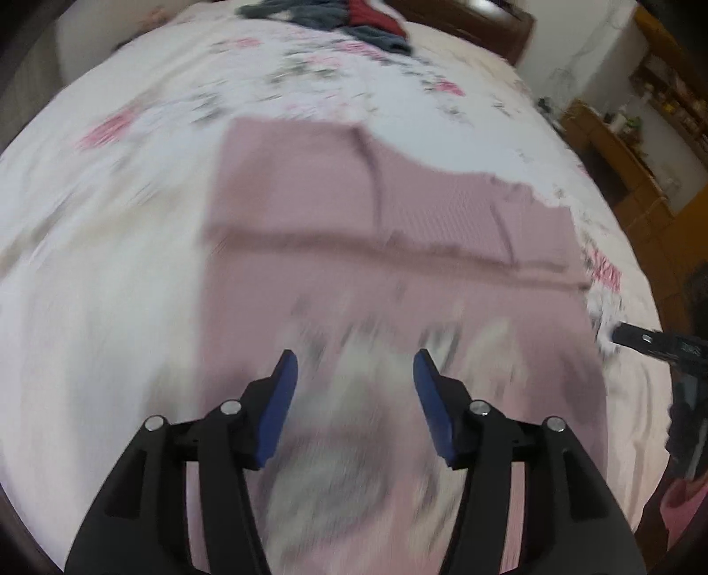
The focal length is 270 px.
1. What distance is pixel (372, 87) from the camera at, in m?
Estimated at 0.405 metres.
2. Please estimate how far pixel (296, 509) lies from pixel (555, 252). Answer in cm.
Somewhere around 41.2 centimetres.
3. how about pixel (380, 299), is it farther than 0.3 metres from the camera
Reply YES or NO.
NO
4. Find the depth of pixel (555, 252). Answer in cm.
30.7 centimetres, roughly.
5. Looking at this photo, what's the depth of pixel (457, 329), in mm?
I'd estimate 215 millimetres.
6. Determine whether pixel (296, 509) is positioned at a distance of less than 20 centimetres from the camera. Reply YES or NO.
YES
